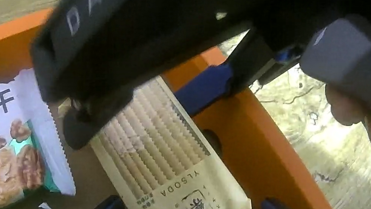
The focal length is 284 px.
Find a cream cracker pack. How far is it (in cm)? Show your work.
Location: (177, 173)
Edge pixels: (126, 207), (211, 146)
Size in pixels = √((211 − 126)² + (207 − 146)²) = 105 px
Physical size ≈ 5.0 cm
Distance = focal length × physical size ÷ size in pixels = 284 × 5.0 ÷ 105 = 13.5 cm
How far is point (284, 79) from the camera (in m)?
0.265
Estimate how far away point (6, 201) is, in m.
0.123
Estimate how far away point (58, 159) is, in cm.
14.0
